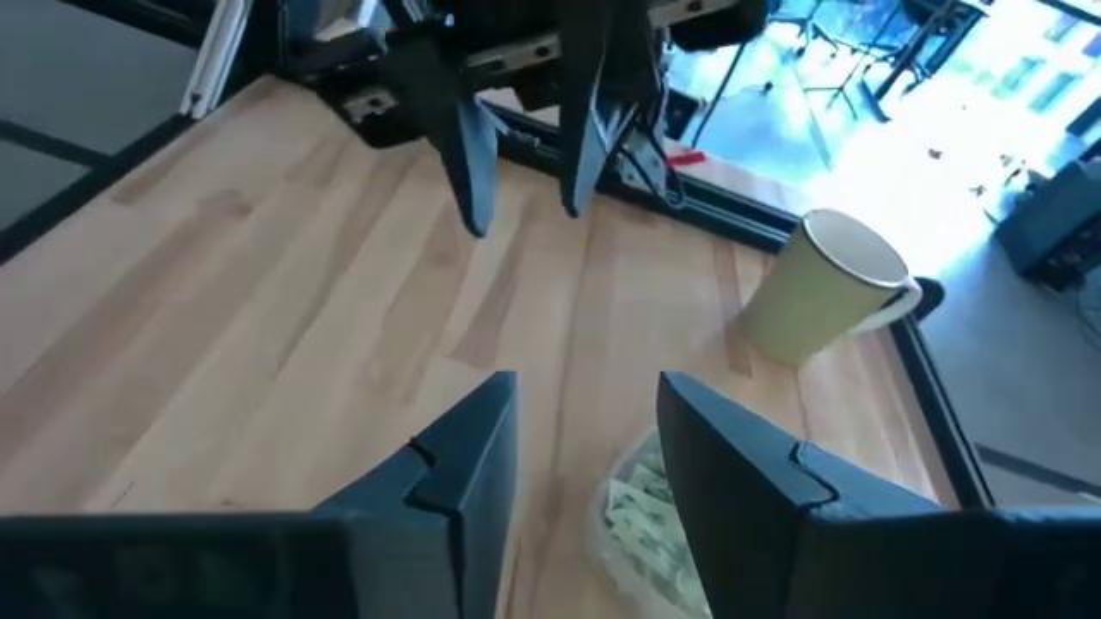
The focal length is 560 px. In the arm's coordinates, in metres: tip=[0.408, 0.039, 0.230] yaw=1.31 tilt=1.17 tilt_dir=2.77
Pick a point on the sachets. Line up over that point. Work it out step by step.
Sachets: at (652, 509)
Spot straight below the gripper: below the picture
Offset right in the picture ≈ 0.099 m
Offset up in the picture ≈ 0.079 m
Picture right, in the arm's axes = (cos(yaw), sin(yaw)) = (cos(1.31), sin(1.31)) = (0.258, 0.966)
Picture up, in the arm's axes = (-sin(yaw), cos(yaw)) = (-0.966, 0.258)
Move = offset right × picture right + offset up × picture up = 0.099 × (0.258, 0.966) + 0.079 × (-0.966, 0.258) = (-0.051, 0.116) m
Target = tip + move = (0.408, 0.039) + (-0.051, 0.116) = (0.357, 0.155) m
Length of the move = √((-0.051)² + 0.116²) = 0.127 m
Already lined up (within 0.02 m)? 0.127 ≥ 0.02, so no
